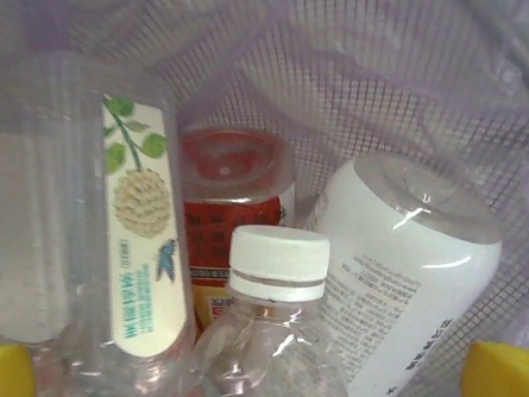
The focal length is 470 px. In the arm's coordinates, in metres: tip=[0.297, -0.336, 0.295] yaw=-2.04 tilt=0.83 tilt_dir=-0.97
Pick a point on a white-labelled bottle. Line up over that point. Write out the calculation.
White-labelled bottle: at (405, 264)
Going straight down, the gripper lands at: (163, 350)
Offset right in the image ~ 0.073 m
Offset up in the image ~ 0.026 m
Image right, in the arm's axes = (cos(yaw), sin(yaw)) = (cos(-2.04), sin(-2.04)) = (-0.452, -0.892)
Image up, in the arm's axes = (-sin(yaw), cos(yaw)) = (0.892, -0.452)
Move = offset right * image right + offset up * image up = 0.073 * (-0.452, -0.892) + 0.026 * (0.892, -0.452) = (-0.010, -0.077) m
Goal = tip + move = (0.297, -0.336) + (-0.010, -0.077) = (0.287, -0.413) m
Length of the move = sqrt((-0.010)**2 + (-0.077)**2) = 0.078 m
Already lined up (within 0.02 m)? 0.078 >= 0.02, so no
